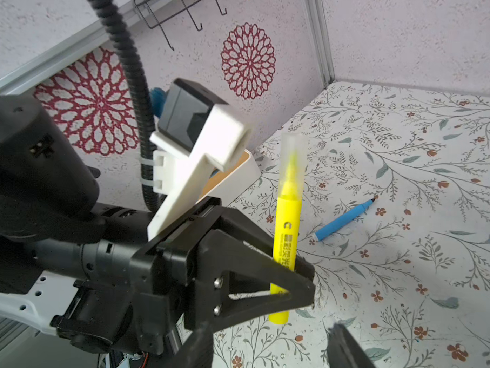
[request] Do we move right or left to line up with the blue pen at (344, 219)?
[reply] The answer is right.
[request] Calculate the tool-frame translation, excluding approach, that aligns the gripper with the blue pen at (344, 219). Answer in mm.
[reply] Move 130 mm to the right and 118 mm down.
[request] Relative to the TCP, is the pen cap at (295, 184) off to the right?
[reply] yes
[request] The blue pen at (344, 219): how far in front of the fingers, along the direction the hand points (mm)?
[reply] Approximately 284 mm.
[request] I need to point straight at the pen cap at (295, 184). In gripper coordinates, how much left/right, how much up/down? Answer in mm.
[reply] To line the gripper up with the pen cap at (295, 184) in its own frame, it should move 16 mm to the right and 34 mm up.
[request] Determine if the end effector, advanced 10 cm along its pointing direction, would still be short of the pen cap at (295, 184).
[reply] no
